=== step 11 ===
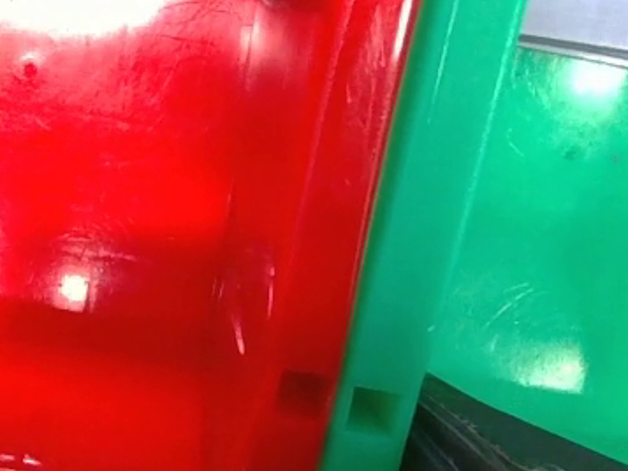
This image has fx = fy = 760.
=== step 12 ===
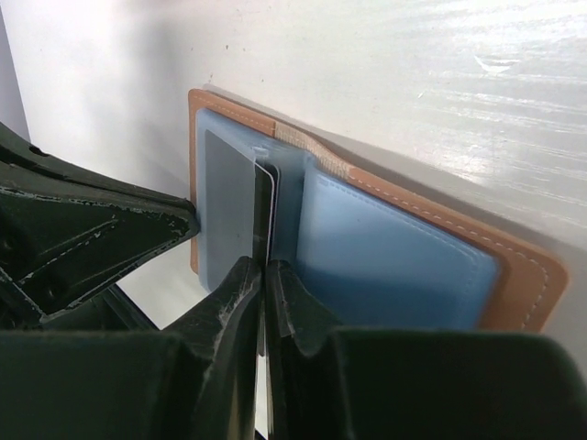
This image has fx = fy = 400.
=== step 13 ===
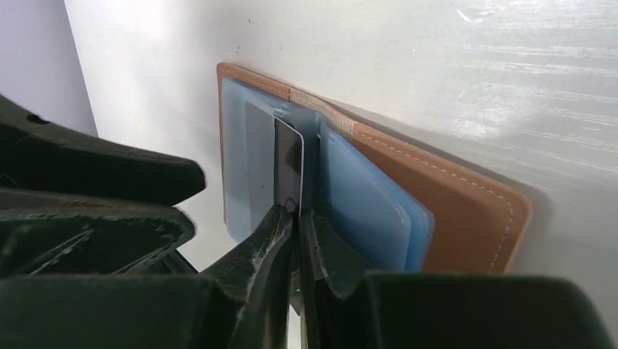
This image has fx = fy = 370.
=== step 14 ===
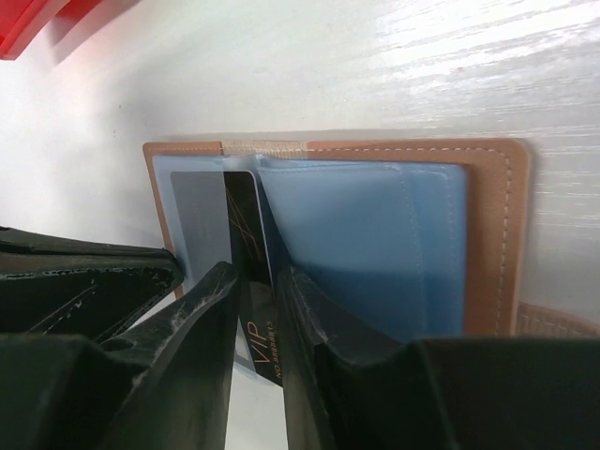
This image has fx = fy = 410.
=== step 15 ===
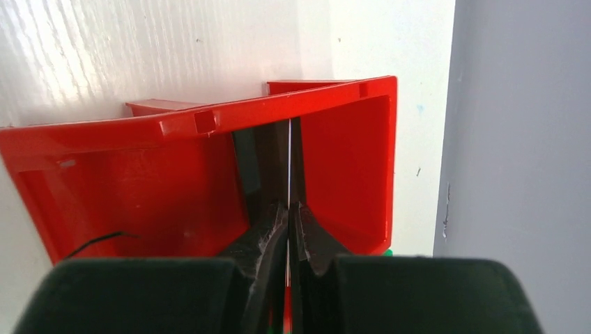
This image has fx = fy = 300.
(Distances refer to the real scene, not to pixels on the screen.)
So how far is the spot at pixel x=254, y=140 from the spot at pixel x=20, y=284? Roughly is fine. Around 14 cm, point to point.
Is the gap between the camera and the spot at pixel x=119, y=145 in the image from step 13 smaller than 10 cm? nope
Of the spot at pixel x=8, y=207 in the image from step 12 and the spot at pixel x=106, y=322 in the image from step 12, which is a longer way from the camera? Looks like the spot at pixel x=106, y=322 in the image from step 12.
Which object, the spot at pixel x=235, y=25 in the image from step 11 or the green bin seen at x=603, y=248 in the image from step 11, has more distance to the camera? The green bin seen at x=603, y=248 in the image from step 11 is further away.
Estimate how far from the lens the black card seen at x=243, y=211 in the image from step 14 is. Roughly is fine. The black card seen at x=243, y=211 in the image from step 14 sits about 15 cm away.
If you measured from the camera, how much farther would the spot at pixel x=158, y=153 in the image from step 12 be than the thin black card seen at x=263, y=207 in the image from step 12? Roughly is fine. By about 9 cm.
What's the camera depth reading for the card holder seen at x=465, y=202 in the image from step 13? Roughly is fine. About 11 cm from the camera.
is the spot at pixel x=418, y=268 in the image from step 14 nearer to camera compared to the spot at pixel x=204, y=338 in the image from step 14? nope
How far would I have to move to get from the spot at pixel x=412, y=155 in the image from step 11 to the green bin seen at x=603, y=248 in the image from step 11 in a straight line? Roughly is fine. Roughly 12 cm.
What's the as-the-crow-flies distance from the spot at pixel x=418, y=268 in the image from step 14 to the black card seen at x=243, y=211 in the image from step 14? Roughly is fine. Straight line: 7 cm.
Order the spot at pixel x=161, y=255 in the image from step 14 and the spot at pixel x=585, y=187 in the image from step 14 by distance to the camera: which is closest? The spot at pixel x=585, y=187 in the image from step 14 is in front.
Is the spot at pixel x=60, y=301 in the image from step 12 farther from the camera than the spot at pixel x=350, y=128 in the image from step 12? yep
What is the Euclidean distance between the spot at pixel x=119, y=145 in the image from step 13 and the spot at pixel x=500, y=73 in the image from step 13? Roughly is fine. Around 16 cm.
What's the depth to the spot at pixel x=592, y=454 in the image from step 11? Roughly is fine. It's about 10 cm away.
